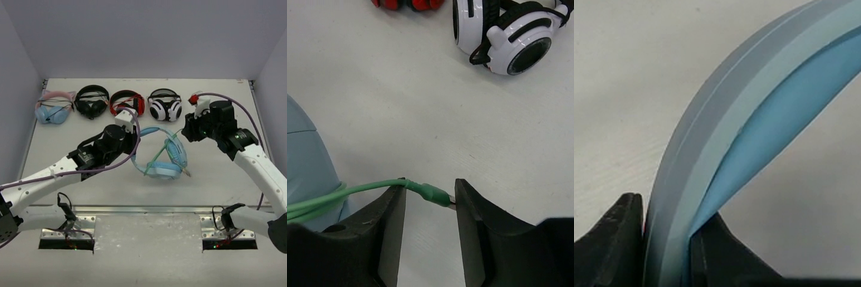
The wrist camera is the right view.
### For this image, determine the depth of point x=682, y=183.
That's 10.8 centimetres.

### For point x=644, y=48 and the headband at x=808, y=44, whose distance to the camera is larger?
It would be point x=644, y=48.

### Measure point x=763, y=78 to the headband at x=808, y=44, straight line.
1.3 centimetres or so.

### Given point x=637, y=172 and point x=763, y=78, return the one closer to the camera.
Point x=763, y=78, I think.

### Tell me which of point x=596, y=155 and point x=690, y=170 sits nearer to the lens.
The closer one is point x=690, y=170.

